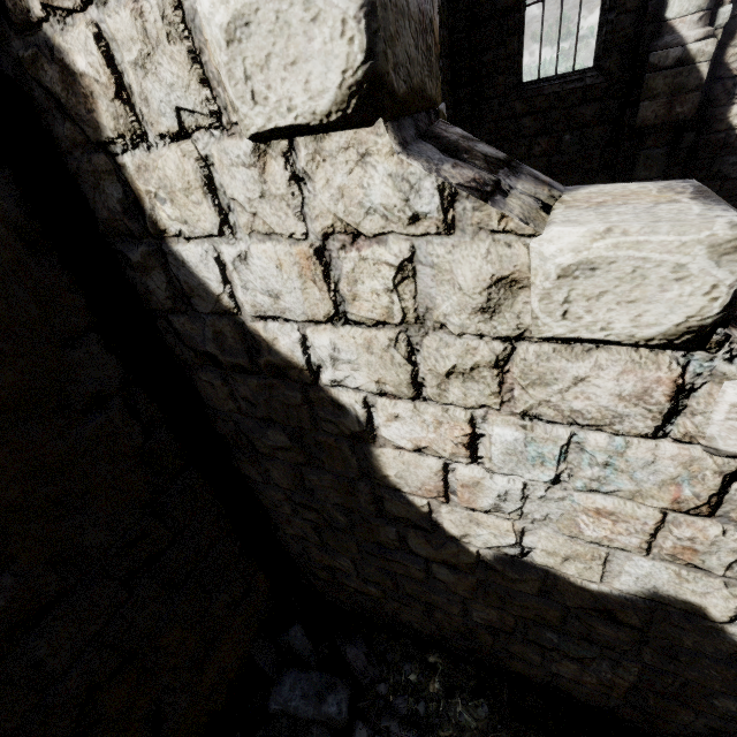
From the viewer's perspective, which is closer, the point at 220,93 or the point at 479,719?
the point at 220,93

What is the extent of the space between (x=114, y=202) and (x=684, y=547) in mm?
3703

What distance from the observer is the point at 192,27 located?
1383mm

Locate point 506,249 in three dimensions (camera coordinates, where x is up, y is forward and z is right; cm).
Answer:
(46, 144, 54)

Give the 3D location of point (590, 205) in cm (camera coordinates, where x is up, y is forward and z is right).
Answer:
(67, 151, 91)

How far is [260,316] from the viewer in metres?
2.19

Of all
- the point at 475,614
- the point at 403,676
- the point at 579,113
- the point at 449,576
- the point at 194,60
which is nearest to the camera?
the point at 194,60

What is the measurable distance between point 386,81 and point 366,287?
0.79 meters

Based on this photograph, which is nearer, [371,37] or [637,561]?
[371,37]

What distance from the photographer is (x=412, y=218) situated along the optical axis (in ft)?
4.92

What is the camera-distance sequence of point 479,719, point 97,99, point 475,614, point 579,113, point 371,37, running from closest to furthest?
point 371,37, point 97,99, point 475,614, point 479,719, point 579,113

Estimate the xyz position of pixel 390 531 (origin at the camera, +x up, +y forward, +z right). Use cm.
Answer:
(-141, 319, 19)

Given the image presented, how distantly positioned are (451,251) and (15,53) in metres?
2.27

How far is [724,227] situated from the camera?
1.14 m

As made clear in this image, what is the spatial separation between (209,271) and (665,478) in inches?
104

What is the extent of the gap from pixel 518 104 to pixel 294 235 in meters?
9.98

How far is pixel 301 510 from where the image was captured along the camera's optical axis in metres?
3.64

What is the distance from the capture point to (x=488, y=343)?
1718 millimetres

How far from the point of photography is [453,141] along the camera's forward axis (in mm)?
1706

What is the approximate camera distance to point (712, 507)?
179cm

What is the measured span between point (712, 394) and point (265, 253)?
6.79 ft

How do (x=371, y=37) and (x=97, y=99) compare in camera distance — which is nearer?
(x=371, y=37)

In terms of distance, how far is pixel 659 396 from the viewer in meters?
1.56
